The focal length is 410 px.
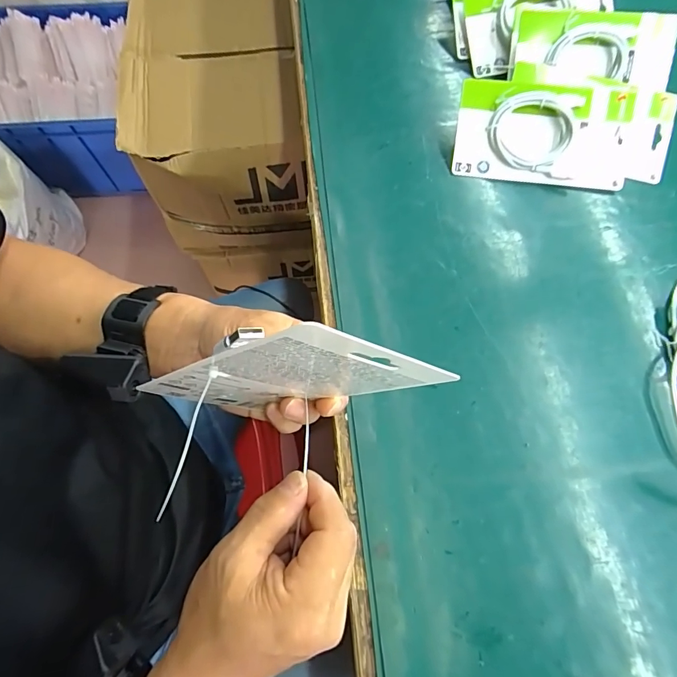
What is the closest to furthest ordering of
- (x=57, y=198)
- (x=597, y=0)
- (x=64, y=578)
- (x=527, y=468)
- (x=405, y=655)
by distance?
1. (x=64, y=578)
2. (x=405, y=655)
3. (x=527, y=468)
4. (x=597, y=0)
5. (x=57, y=198)

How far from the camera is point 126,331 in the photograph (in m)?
0.318

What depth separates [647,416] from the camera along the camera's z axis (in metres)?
0.357

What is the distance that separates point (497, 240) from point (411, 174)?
11.6cm

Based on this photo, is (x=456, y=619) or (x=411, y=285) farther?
(x=411, y=285)

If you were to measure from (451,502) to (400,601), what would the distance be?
8.0cm

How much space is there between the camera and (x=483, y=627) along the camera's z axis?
29.6 centimetres

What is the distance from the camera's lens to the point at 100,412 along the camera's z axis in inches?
12.99

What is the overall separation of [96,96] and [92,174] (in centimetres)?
21.7

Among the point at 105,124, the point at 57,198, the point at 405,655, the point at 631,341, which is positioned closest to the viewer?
the point at 405,655

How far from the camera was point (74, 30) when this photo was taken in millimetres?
1216

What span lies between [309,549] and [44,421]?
0.191 m

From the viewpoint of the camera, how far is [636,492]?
1.099 ft

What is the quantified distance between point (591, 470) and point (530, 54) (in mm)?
443

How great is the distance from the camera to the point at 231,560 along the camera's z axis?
0.705 feet

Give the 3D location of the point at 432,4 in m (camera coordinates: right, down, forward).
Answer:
(0.127, -0.453, 0.557)

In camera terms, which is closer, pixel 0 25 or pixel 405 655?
pixel 405 655

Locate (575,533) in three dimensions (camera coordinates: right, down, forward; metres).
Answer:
(0.185, 0.153, 0.321)

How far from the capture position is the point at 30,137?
111.1 centimetres

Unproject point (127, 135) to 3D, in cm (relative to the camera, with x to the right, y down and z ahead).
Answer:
(-33.6, -32.4, 65.5)

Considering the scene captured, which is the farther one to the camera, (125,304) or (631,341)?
(631,341)

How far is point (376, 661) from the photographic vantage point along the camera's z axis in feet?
0.942

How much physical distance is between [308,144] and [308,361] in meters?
0.345
